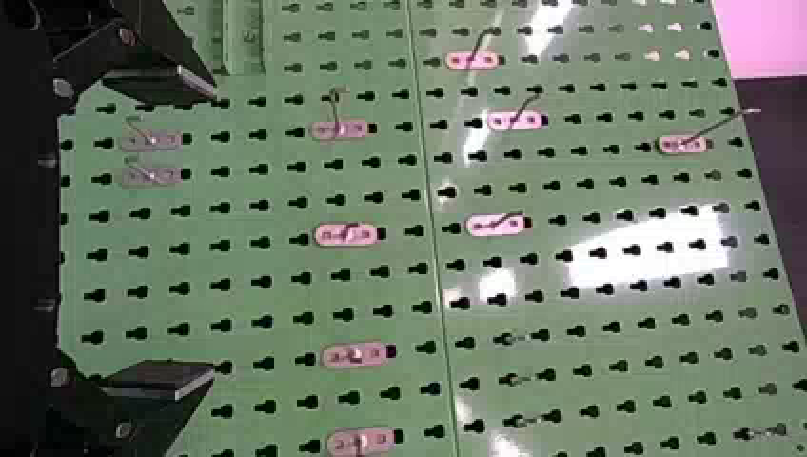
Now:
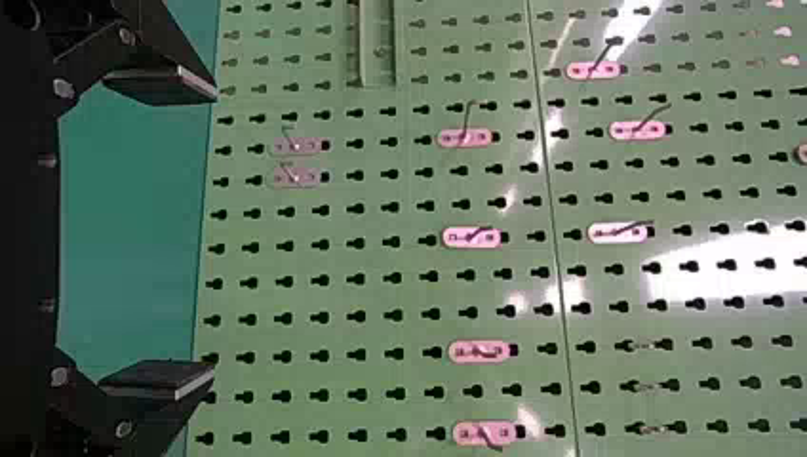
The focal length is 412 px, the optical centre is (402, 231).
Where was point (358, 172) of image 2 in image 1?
[224, 168]
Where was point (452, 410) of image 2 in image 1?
[326, 420]
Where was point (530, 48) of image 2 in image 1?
[409, 36]
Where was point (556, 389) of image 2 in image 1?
[435, 389]
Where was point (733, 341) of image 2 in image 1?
[604, 328]
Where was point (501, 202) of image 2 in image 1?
[378, 197]
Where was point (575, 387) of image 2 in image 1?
[455, 385]
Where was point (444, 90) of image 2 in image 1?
[319, 79]
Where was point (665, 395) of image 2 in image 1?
[541, 385]
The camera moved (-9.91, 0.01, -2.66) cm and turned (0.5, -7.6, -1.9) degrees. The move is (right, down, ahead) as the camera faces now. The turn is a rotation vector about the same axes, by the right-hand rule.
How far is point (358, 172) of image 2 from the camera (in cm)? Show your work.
In image 1: (224, 168)
Lens distortion: small
With the camera's turn undone = (224, 168) rotated by (-0.5, 7.6, 1.9) degrees = (288, 170)
Disparity in x = 288 - 358 = -70 px
Pixels from centre = 288 - 402 = -114 px
Depth = (focal length * move right - pixels from centre * move ahead) / disparity = (412 * (-9.91) - (-114) * (-2.66)) / (-70) = (-4082.92 - 303.24) / (-70) = -4386.16 / (-70) = 62.7 cm
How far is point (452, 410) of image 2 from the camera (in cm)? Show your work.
In image 1: (326, 420)
Lens distortion: small
With the camera's turn undone = (326, 420) rotated by (-0.5, 7.6, 1.9) degrees = (375, 420)
Disparity in x = 375 - 452 = -77 px
Pixels from centre = 375 - 402 = -27 px
Depth = (focal length * move right - pixels from centre * move ahead) / disparity = (412 * (-9.91) - (-27) * (-2.66)) / (-77) = (-4082.92 - 71.82) / (-77) = -4154.74 / (-77) = 54.0 cm
